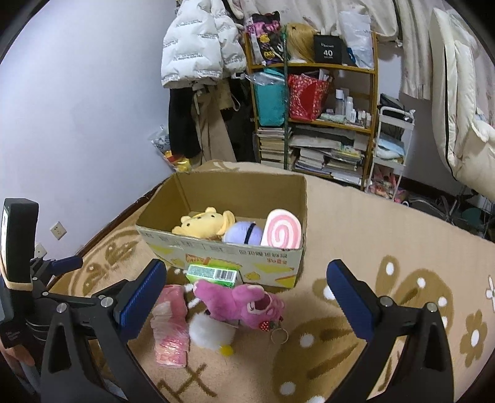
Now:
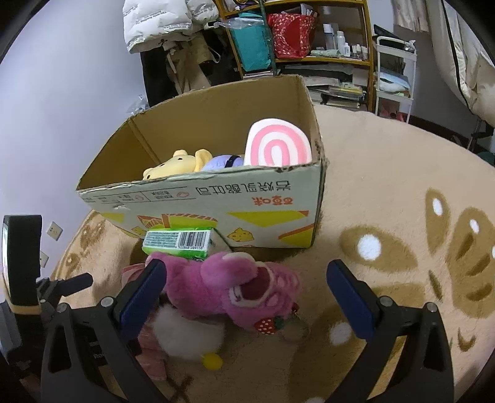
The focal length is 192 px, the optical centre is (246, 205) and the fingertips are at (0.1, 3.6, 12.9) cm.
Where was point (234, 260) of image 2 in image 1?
[254, 288]
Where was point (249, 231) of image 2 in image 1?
[259, 274]
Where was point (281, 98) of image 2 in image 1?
[290, 192]
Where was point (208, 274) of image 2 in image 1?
[237, 295]
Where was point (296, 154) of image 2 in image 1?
[292, 236]
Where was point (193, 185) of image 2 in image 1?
[238, 248]
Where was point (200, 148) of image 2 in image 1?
[227, 209]
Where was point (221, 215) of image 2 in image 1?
[246, 264]
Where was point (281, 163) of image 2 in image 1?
[283, 240]
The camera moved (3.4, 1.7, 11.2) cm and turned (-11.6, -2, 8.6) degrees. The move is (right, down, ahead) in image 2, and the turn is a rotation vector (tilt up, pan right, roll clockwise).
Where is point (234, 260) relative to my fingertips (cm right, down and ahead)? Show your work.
Match in image 1: (254, 288)
Lens distortion: too large to triangulate
Estimated depth ≈ 11.0 cm
Right of the camera = (x - centre x) · depth / focal length = (234 - 246) · 11.0 / 192 = -0.7 cm
Down from the camera = (y - centre y) · depth / focal length = (260 - 205) · 11.0 / 192 = 3.2 cm
Offset = (right, down, depth) - fingertips = (-0.7, 3.2, 11.0) - (0.1, 3.6, 12.9) = (-0.8, -0.4, -1.9) cm
Between the fingers? yes
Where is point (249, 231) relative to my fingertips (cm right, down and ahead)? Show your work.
Match in image 1: (259, 274)
Lens distortion: too large to triangulate
Estimated depth ≈ 15.6 cm
Right of the camera = (x - centre x) · depth / focal length = (249 - 246) · 15.6 / 192 = 0.2 cm
Down from the camera = (y - centre y) · depth / focal length = (231 - 205) · 15.6 / 192 = 2.1 cm
Offset = (right, down, depth) - fingertips = (0.2, 2.1, 15.6) - (0.1, 3.6, 12.9) = (0.1, -1.5, 2.7) cm
Between the fingers? no
